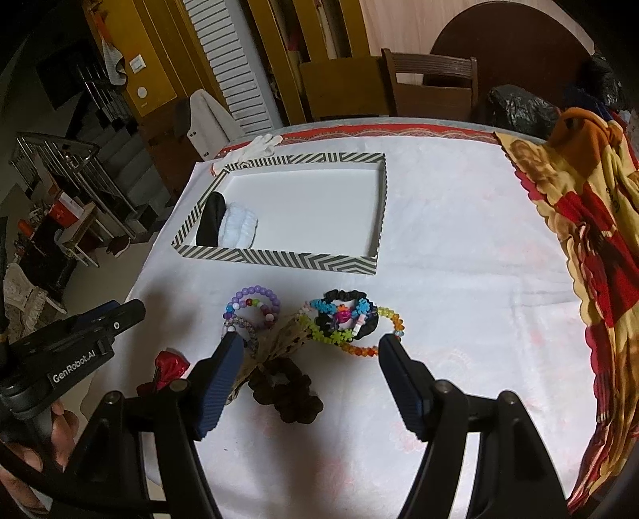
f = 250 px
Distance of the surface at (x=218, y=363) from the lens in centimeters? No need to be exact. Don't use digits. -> nine centimetres
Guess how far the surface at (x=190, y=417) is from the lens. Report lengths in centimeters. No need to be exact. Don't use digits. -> six centimetres
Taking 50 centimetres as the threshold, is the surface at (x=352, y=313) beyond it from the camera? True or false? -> false
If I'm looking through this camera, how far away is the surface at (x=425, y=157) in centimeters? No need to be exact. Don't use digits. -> forty centimetres
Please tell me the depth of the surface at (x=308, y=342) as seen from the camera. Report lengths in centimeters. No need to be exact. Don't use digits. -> twenty-six centimetres
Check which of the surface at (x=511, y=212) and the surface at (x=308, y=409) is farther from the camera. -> the surface at (x=511, y=212)
